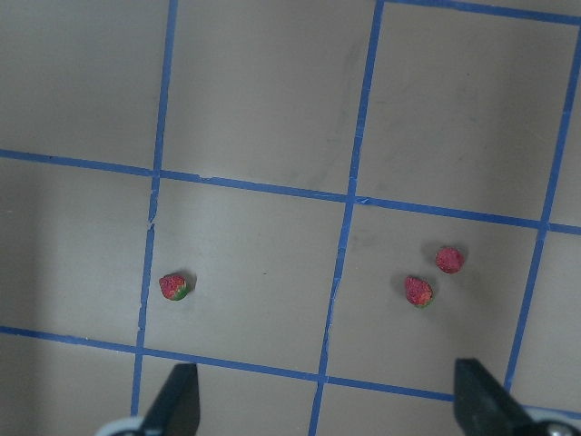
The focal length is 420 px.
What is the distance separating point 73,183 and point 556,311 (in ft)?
2.047

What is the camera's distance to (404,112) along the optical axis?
50.0cm

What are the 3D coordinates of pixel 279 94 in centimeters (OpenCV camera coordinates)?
(-1.5, -15.1, 50.5)

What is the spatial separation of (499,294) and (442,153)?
7.50 inches

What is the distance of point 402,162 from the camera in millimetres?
508

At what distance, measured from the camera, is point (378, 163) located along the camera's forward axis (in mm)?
509

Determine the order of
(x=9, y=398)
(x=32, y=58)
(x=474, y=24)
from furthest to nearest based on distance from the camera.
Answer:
(x=9, y=398), (x=32, y=58), (x=474, y=24)

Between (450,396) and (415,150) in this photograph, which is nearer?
(415,150)

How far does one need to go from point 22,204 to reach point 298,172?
0.357 metres

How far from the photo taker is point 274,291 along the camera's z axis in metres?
0.536

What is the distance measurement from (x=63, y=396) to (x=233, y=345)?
0.248 metres

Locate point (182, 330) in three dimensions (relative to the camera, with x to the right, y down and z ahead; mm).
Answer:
(-143, 144, 548)

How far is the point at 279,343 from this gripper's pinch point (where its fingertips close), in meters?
0.398

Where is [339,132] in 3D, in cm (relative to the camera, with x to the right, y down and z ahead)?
(5.8, -10.5, 50.7)

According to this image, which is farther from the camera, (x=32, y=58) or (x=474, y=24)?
(x=32, y=58)

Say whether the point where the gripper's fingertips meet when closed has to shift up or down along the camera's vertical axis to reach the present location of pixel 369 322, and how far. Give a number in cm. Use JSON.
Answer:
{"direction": "down", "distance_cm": 7.3}

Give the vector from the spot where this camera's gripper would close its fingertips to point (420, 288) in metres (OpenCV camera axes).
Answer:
(0.142, 0.024, 0.342)

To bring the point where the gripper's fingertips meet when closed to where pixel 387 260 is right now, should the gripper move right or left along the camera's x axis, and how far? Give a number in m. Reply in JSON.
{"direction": "right", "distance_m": 0.107}

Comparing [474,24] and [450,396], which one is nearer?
[474,24]

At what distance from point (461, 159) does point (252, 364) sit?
0.367 metres

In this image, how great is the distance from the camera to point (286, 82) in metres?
0.503

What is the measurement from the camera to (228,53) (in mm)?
502

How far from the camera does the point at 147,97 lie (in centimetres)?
51.4

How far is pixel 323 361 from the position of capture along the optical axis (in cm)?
54.4

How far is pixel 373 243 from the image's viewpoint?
0.522m

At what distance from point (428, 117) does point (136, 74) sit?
355mm

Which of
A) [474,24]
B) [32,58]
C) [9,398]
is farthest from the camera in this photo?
[9,398]
